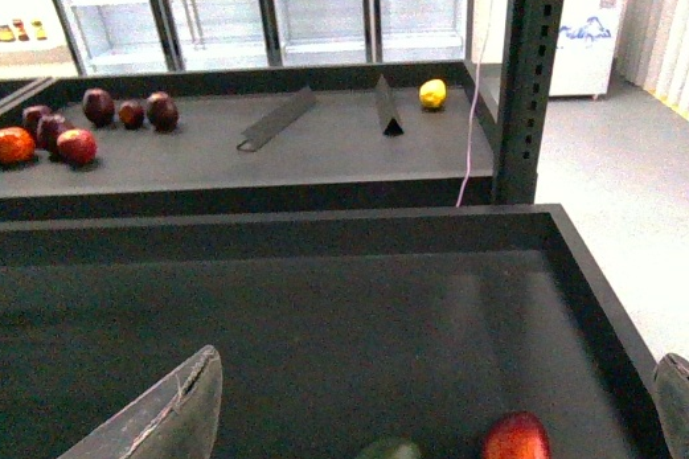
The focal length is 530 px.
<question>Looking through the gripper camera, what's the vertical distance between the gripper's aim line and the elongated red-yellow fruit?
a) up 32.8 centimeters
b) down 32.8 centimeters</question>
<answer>b</answer>
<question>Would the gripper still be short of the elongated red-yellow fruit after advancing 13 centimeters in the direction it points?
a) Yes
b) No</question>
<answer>a</answer>
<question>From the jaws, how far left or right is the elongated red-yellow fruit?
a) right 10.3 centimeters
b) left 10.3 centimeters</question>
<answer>a</answer>
